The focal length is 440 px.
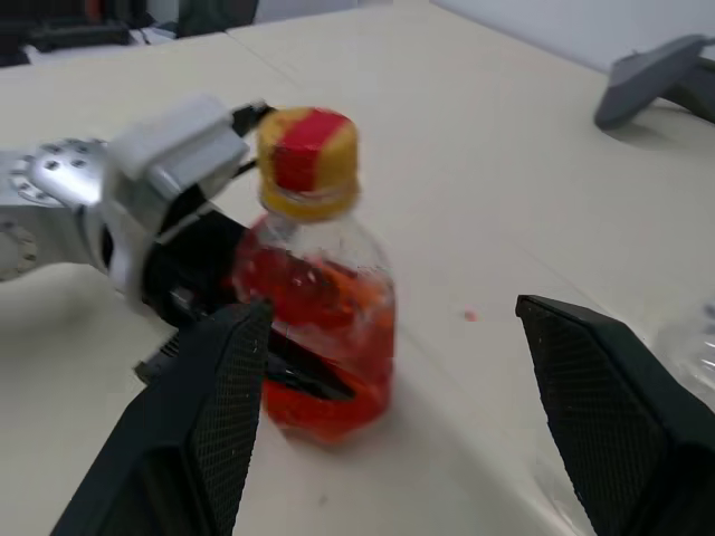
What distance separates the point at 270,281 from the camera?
0.158m

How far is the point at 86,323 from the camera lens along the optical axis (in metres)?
0.277

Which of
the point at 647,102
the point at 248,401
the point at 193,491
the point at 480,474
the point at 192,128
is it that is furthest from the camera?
the point at 647,102

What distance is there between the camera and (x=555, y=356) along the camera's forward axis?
8.7 cm

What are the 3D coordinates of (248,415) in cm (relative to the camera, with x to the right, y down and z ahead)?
(-1.9, 2.8, 8.3)

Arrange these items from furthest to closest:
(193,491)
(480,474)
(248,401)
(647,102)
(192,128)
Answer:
1. (647,102)
2. (480,474)
3. (192,128)
4. (248,401)
5. (193,491)

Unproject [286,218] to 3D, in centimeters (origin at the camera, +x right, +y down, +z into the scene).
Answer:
(-2.1, -1.6, 14.4)

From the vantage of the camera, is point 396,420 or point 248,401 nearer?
point 248,401

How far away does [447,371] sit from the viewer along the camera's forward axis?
279 mm

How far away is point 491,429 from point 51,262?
10.14 inches

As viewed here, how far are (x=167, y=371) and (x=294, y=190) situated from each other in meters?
0.076

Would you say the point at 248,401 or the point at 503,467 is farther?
the point at 503,467

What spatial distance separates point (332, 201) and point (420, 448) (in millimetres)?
168

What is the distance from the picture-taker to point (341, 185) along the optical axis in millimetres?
136

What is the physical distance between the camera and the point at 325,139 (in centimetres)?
12.8

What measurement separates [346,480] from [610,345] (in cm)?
19.3

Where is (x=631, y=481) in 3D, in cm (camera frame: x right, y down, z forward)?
(4.1, 3.1, 6.3)

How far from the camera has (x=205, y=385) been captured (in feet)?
0.214

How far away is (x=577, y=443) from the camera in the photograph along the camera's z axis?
78 mm

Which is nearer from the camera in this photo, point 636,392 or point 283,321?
point 636,392

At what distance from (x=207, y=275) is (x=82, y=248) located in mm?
80

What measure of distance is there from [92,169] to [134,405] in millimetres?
196

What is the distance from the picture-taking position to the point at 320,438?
0.239m
